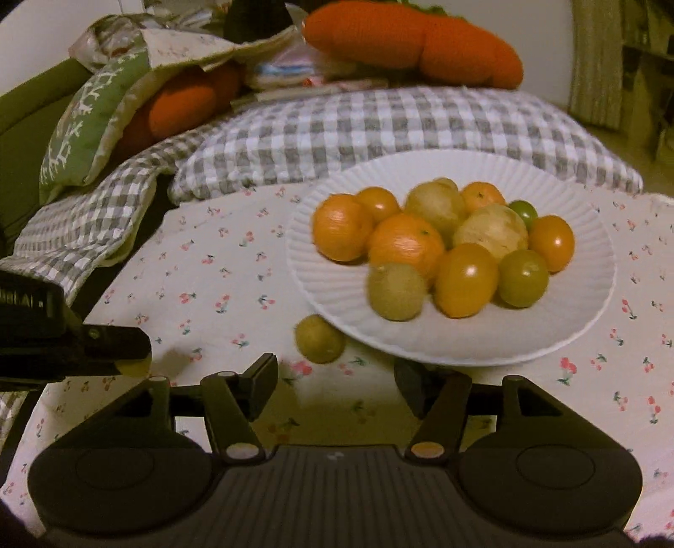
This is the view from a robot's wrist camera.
[INFO] the surface at (493, 352) depth from viewpoint (centimetres): 11.3
[INFO] sensor-to-surface at (546, 64) distance (centimetres): 135.3
[INFO] the surface at (329, 252) distance from viewpoint (centimetres): 17.7
[INFO] camera depth of the surface at (587, 380) (centimetres): 12.6
[INFO] depth separation the surface at (362, 267) to the surface at (93, 245) (centimetres): 9.3
[INFO] depth to the surface at (81, 396) (centimetres): 18.1
[INFO] 3D dist the surface at (362, 267) to the surface at (587, 380) (centimetres): 15.3
